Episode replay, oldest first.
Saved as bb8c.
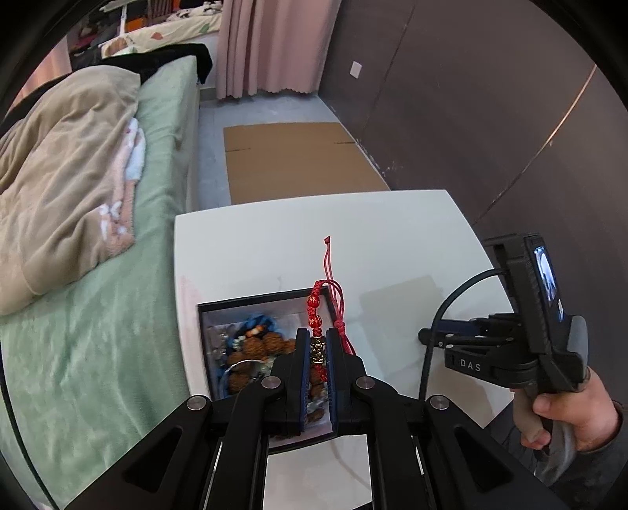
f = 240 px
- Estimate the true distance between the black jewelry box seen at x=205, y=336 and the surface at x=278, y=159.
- 100.9cm
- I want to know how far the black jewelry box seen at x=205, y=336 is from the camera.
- 16.3cm
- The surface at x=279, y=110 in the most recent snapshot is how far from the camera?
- 122.7cm
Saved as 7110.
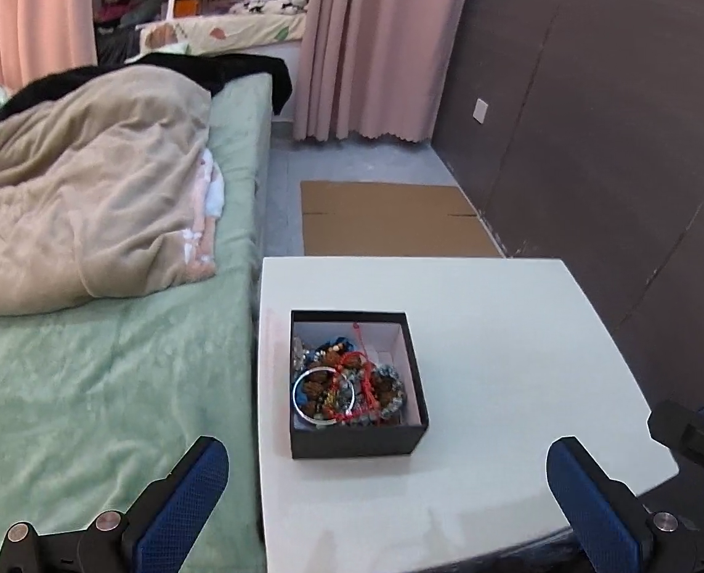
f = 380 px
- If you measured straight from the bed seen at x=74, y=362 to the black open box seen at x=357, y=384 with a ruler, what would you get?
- 30.9cm
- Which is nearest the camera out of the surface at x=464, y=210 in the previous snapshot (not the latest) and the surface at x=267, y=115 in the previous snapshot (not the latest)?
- the surface at x=464, y=210 in the previous snapshot (not the latest)
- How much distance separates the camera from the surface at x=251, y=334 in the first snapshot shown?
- 18.7cm
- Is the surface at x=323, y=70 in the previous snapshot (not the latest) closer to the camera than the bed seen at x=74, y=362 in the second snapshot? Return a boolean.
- false
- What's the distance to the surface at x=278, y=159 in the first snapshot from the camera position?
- 99.7cm
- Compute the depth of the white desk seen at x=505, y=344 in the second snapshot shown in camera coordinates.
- 40.2cm
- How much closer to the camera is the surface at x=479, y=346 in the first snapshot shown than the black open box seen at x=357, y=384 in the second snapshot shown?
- 15.7cm
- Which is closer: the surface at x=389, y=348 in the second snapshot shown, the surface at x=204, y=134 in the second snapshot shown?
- the surface at x=389, y=348 in the second snapshot shown
